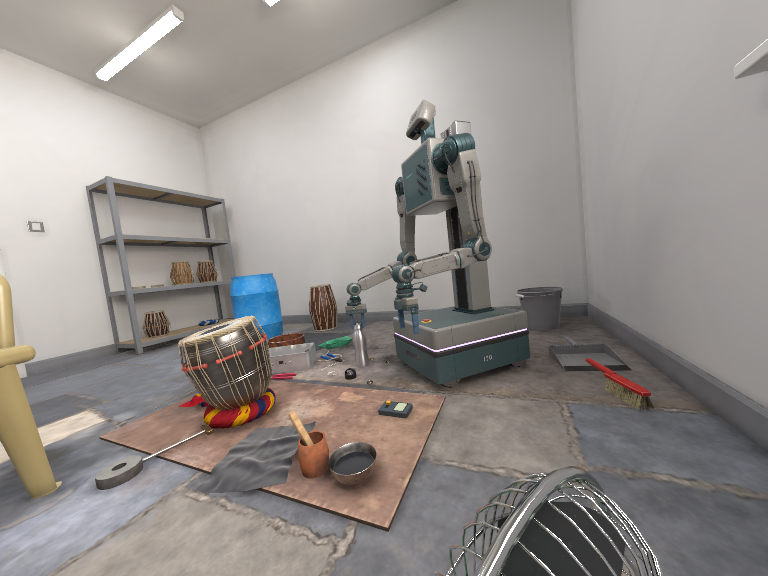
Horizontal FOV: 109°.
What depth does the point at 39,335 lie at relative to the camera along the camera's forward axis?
225.2 cm

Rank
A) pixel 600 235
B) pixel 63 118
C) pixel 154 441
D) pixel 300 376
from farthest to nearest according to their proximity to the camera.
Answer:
pixel 63 118, pixel 600 235, pixel 300 376, pixel 154 441

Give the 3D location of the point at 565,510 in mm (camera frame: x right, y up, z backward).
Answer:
(117, -144, -178)

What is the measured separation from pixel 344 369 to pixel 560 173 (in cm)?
209.2

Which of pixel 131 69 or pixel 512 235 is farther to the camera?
pixel 131 69

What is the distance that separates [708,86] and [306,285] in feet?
9.935

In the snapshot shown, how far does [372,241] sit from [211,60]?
2201mm

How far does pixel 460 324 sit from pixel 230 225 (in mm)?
3444

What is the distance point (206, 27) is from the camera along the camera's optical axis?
2204 millimetres

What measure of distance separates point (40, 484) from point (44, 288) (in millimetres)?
2467

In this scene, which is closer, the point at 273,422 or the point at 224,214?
the point at 273,422

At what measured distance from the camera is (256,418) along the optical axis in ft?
3.426

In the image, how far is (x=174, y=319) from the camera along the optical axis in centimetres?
316.0

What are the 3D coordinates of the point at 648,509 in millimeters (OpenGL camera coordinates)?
(522, -437, -544)

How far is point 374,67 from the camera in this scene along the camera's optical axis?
2.550m

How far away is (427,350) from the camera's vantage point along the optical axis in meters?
1.168

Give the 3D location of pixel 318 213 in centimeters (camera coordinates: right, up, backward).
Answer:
(-70.8, 80.5, -297.7)

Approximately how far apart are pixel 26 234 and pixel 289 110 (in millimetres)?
2506

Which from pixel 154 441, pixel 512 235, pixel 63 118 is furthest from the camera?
pixel 63 118

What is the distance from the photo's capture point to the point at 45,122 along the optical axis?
2.368m

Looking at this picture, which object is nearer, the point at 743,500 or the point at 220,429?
the point at 743,500

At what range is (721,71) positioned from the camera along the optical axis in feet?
2.320

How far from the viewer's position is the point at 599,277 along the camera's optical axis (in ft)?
5.875
